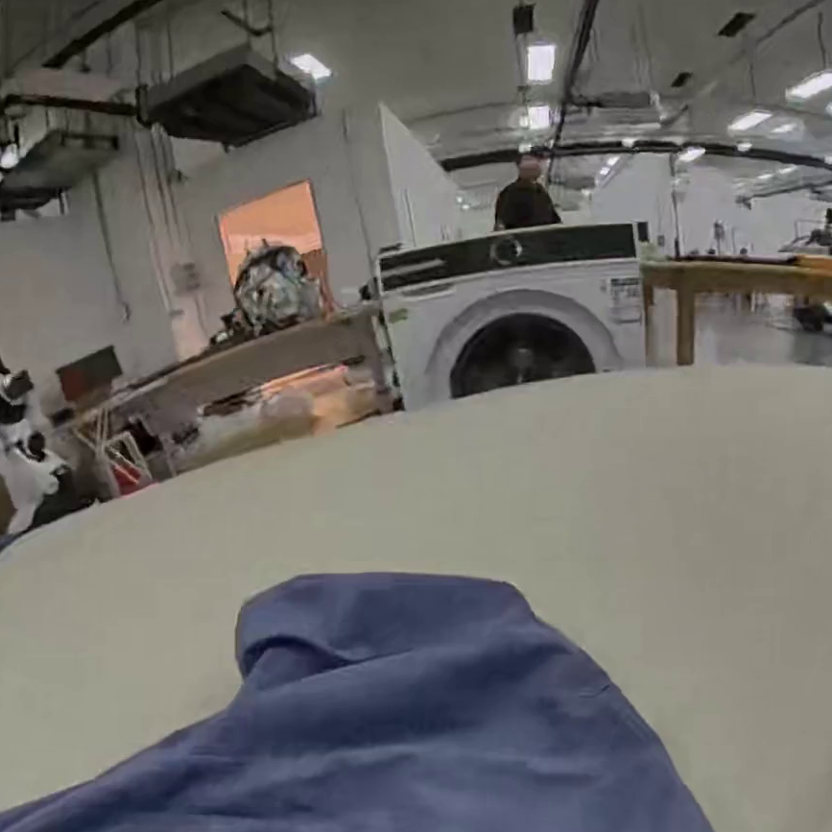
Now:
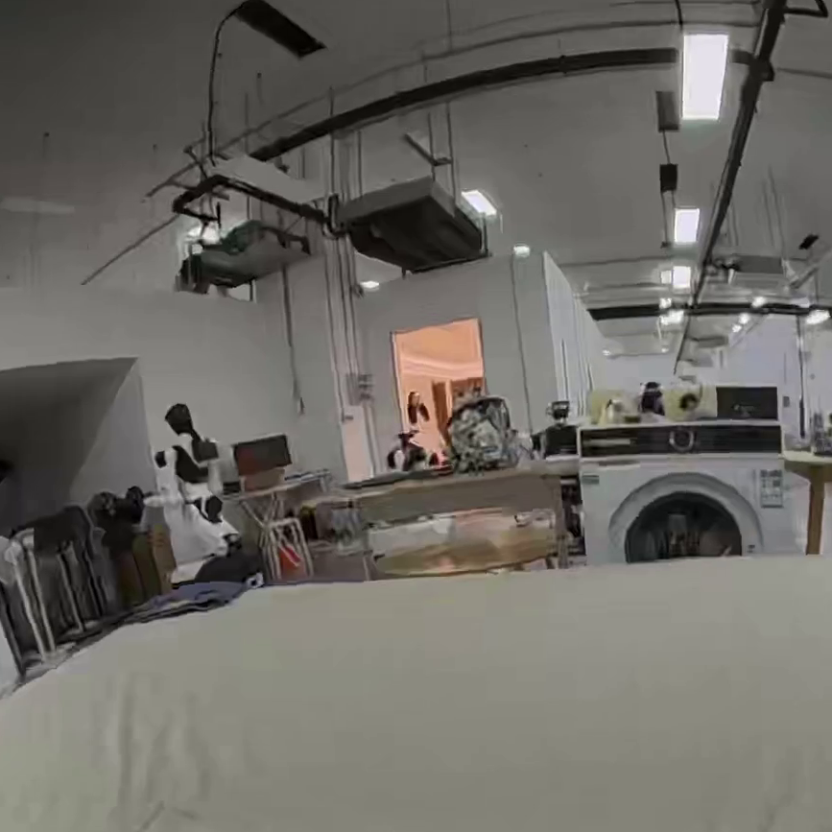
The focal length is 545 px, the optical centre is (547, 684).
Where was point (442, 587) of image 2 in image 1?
[192, 481]
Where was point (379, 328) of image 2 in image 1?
[202, 211]
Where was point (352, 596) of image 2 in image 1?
[96, 519]
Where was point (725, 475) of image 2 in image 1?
[566, 288]
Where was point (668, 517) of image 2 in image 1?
[508, 351]
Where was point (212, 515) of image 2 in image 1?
[37, 453]
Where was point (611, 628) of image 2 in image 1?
[362, 495]
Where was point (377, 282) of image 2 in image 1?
[196, 164]
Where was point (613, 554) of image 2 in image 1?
[436, 393]
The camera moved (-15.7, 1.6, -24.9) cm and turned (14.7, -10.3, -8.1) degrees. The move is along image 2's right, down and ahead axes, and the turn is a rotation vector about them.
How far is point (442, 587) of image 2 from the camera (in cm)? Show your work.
Match in image 1: (192, 481)
Lens distortion: too large to triangulate
Estimated depth: about 107.0 cm
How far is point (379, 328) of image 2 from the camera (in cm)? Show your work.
Match in image 1: (202, 211)
Lens distortion: too large to triangulate
Estimated depth: about 565.4 cm
